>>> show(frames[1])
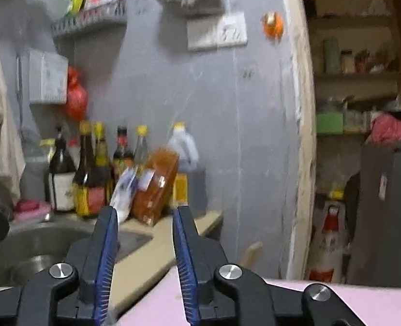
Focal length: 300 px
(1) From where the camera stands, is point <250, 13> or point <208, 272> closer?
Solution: point <208, 272>
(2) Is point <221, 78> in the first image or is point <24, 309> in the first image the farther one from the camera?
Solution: point <221, 78> in the first image
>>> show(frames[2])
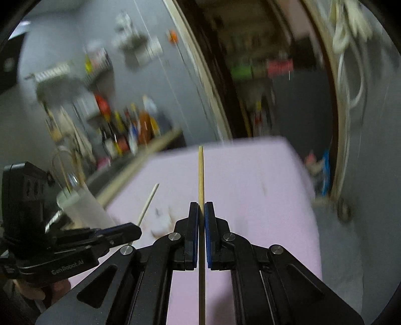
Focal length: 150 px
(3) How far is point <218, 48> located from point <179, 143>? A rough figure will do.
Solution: 142 centimetres
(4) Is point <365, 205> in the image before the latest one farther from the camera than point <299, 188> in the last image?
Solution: yes
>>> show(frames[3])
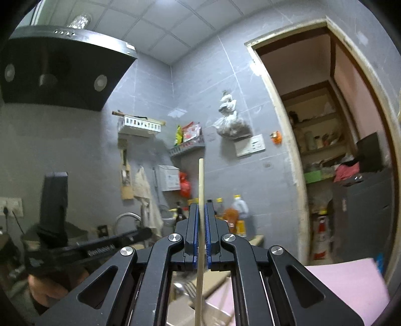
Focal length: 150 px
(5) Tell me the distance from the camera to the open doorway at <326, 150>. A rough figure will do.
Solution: 143 centimetres
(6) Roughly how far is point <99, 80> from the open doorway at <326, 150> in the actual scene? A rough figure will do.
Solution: 225 centimetres
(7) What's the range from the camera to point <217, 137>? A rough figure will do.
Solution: 96 centimetres
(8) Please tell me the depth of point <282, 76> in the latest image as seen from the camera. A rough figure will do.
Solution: 164 centimetres
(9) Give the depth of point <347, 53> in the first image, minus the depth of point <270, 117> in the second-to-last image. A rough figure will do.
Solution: 33 centimetres
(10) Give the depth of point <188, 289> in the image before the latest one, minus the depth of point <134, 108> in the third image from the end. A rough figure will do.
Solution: -76 centimetres
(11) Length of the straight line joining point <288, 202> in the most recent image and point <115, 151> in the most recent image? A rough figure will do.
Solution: 97 centimetres
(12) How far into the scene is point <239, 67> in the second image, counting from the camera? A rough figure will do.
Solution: 153 centimetres
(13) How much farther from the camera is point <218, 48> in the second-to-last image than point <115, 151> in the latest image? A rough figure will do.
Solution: 65 centimetres
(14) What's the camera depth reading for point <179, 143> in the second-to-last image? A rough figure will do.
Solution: 93 centimetres
